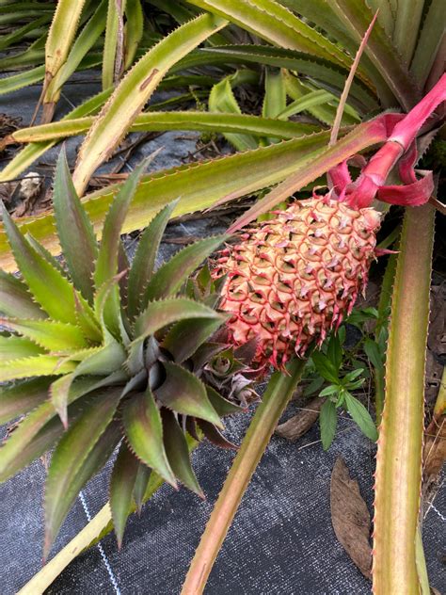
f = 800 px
(1) quick check: the dry brown leaf at <350, 517> or the spiky green leaf at <74, 459> closer to cam?
1: the dry brown leaf 2: the spiky green leaf
Solution: 2
(2) How long is the dry brown leaf at <350, 517>?
1: 2.3 cm 2: 1.1 cm 3: 5.0 cm 4: 10.8 cm
Solution: 4
(3) From the camera, how far is the long pointed leaf at <137, 95>?
1: 125.4 cm 2: 77.0 cm 3: 204.2 cm 4: 332.6 cm
Solution: 2
(4) How wide is the dry brown leaf at <350, 517>, for grasping purposes?
1: 2.0 cm 2: 0.7 cm 3: 3.4 cm 4: 1.2 cm
Solution: 3
